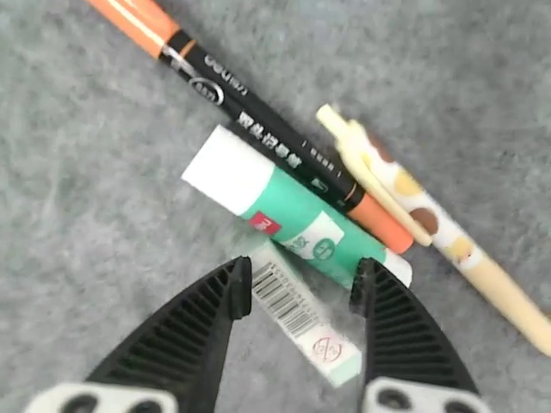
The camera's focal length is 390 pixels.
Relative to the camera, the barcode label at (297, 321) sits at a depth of 5.1 inches.
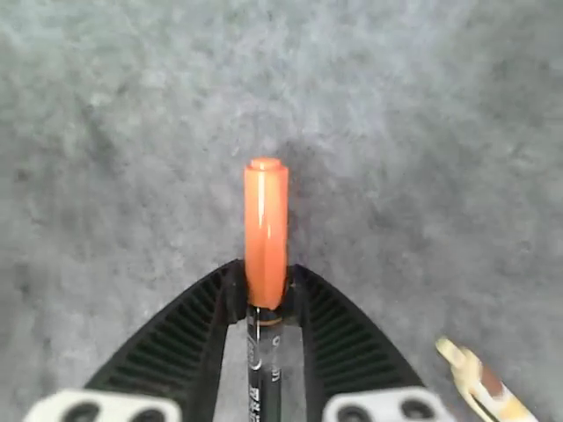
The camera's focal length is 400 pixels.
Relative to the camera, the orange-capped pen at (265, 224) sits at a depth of 4.2 inches.
